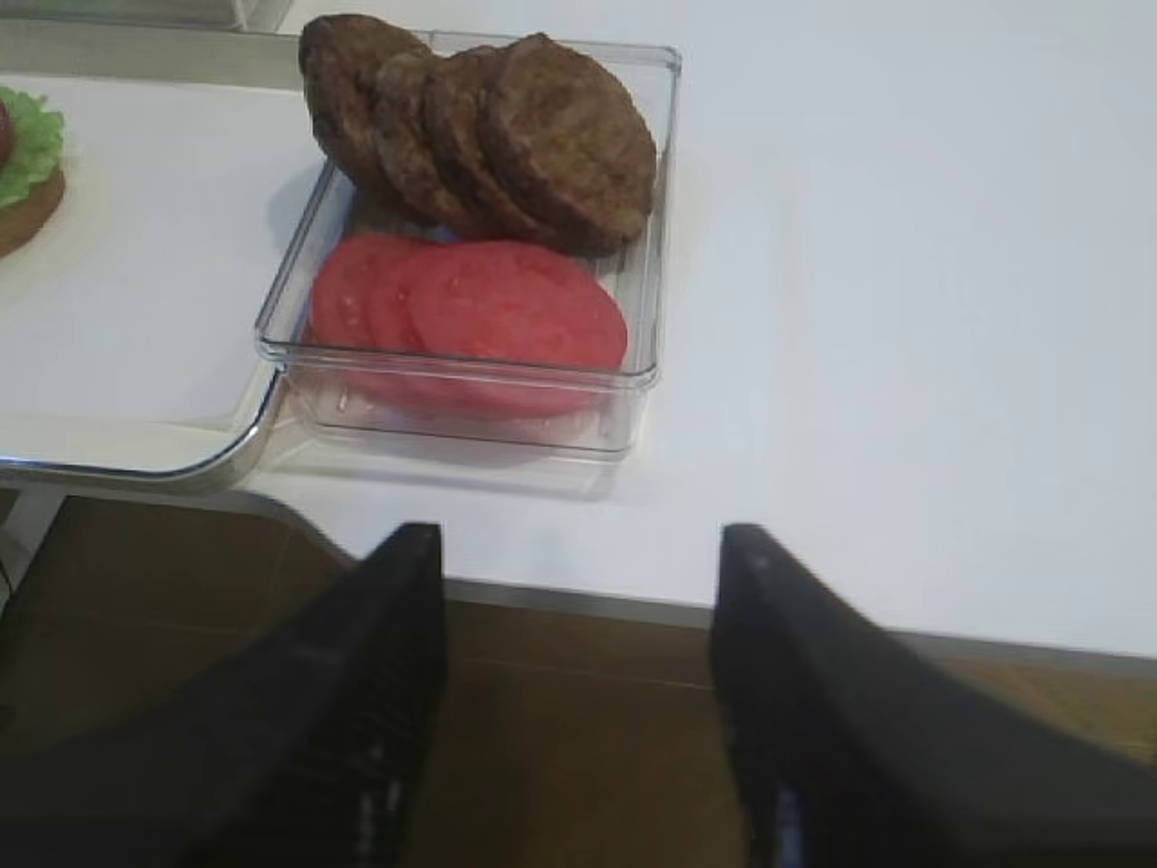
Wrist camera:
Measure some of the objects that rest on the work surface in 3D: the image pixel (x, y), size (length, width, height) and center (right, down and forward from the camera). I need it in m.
1. clear plastic container: [322, 378]; [0.190, 0.134, 0.047]; [-0.031, -0.083, 0.348] m

